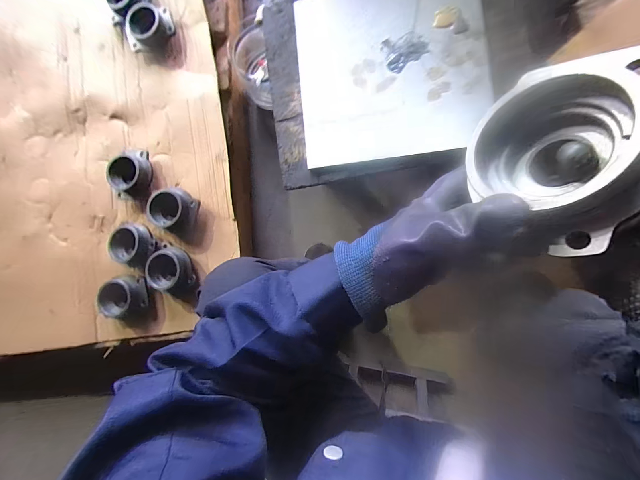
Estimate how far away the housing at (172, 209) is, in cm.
68.6
